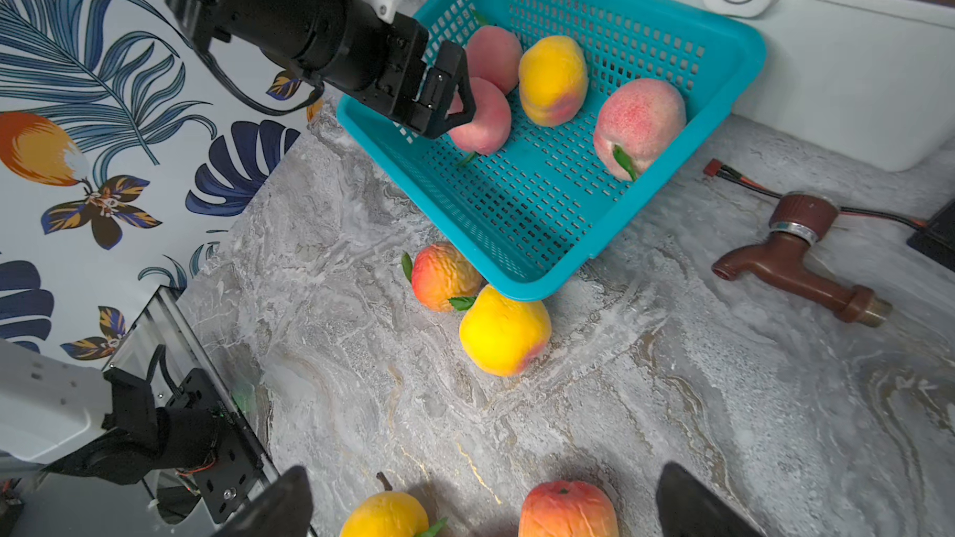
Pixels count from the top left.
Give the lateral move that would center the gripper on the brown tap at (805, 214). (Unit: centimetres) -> 24.2 to the right
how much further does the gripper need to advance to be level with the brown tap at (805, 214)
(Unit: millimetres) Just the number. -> 204
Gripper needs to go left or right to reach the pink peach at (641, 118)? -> right
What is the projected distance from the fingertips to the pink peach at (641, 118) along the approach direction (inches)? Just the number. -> 10.3
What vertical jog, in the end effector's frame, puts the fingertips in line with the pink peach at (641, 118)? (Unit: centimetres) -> 7.3 up
